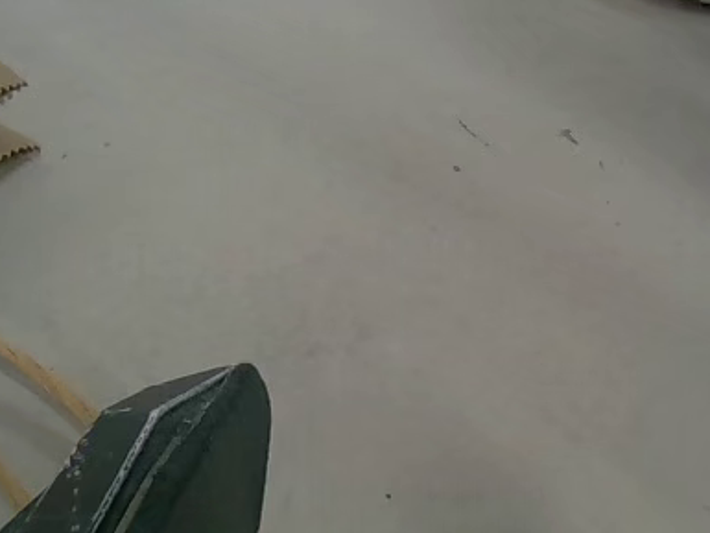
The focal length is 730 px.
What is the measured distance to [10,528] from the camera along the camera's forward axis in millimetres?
63

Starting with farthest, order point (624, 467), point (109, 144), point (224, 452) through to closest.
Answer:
point (109, 144)
point (624, 467)
point (224, 452)

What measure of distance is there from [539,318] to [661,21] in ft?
0.735

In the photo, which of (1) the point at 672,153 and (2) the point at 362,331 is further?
(1) the point at 672,153

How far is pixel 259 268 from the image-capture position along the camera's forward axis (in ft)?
0.541

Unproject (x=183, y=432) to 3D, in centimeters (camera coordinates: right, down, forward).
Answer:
(-1.7, 1.7, 7.3)

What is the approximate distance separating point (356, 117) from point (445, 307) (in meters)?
0.075

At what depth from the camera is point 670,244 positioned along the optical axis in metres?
0.206

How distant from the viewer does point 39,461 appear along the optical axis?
120 millimetres

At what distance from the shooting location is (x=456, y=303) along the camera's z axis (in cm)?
17.0

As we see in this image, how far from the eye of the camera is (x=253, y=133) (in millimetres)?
201

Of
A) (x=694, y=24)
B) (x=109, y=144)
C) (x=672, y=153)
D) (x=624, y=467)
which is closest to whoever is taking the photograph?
(x=624, y=467)

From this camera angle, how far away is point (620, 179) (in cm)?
22.4

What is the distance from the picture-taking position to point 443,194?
0.199 meters

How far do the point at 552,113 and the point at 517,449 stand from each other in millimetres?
140

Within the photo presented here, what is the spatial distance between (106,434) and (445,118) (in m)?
0.176

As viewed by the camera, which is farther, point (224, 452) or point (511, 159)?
point (511, 159)

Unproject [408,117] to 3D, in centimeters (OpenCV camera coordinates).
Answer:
(1.7, -4.5, 22.4)

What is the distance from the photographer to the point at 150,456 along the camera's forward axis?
2.69 inches

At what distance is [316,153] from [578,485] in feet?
0.363

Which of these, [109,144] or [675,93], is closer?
[109,144]

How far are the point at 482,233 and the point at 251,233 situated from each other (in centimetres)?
6.0

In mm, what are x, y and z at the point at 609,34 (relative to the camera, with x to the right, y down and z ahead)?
(108, -99, 306)
